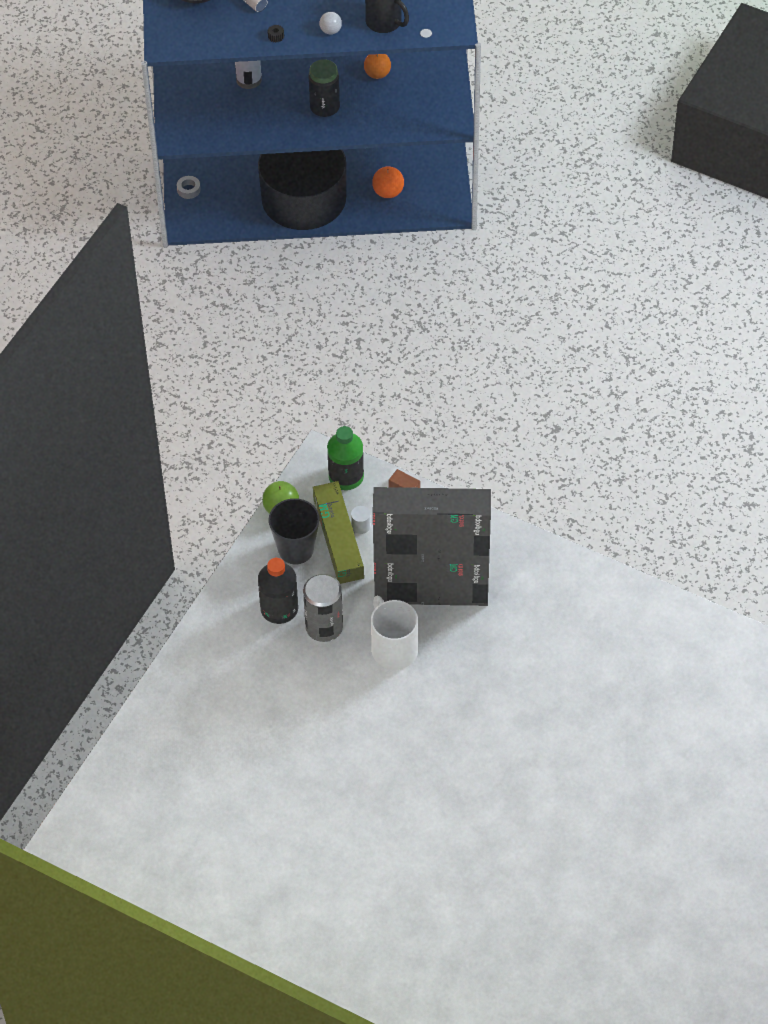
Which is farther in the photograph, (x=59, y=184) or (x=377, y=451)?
(x=59, y=184)

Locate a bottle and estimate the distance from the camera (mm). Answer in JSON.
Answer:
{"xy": [345, 459], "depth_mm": 4983}

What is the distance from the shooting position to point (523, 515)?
5914mm

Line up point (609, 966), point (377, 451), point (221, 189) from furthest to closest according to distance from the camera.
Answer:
1. point (221, 189)
2. point (377, 451)
3. point (609, 966)

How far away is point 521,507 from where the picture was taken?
5926 mm

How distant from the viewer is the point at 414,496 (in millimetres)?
4709

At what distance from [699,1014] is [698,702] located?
57.9cm

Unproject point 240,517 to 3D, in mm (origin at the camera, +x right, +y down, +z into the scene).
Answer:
(-303, 12, 5920)

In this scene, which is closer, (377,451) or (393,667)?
(393,667)

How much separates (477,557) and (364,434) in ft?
4.239

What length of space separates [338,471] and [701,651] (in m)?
0.724

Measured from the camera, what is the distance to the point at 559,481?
234.78 inches

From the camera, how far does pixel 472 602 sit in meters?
4.905

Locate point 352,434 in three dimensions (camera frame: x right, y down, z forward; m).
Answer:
(-0.056, -0.137, 4.966)

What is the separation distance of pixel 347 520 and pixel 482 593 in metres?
0.283

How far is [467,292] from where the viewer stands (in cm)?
626.2

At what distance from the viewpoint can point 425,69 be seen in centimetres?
624.0

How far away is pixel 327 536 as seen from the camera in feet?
16.250

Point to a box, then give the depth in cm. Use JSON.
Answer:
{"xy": [338, 532], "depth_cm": 495.7}
